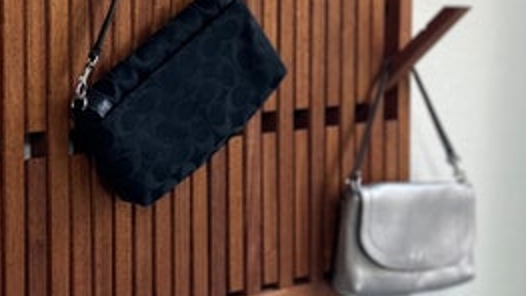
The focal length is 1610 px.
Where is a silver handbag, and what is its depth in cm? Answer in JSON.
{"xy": [405, 225], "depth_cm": 160.4}
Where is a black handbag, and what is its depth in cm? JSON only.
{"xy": [173, 87], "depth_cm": 141.4}
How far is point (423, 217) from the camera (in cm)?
162.0
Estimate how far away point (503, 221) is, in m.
1.825
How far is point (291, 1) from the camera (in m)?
1.547
